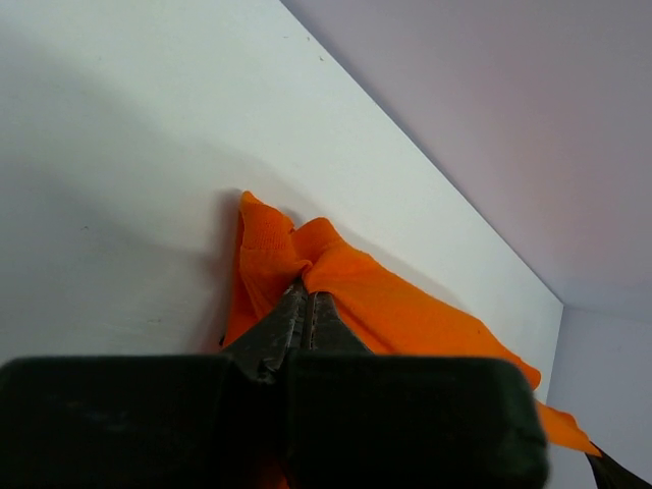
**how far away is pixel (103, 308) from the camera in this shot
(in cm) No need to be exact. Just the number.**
13

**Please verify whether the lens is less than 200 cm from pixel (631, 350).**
Yes.

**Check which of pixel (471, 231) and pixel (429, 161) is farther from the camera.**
pixel (471, 231)

